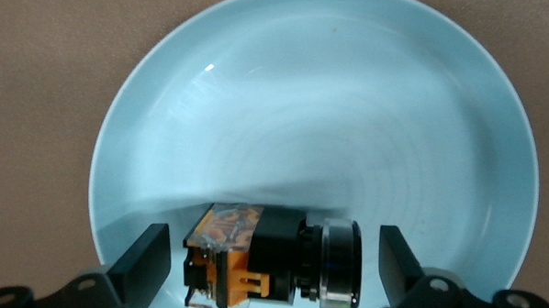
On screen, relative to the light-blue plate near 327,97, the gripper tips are lower.
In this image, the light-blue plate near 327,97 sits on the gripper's right.
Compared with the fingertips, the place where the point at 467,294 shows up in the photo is lower.
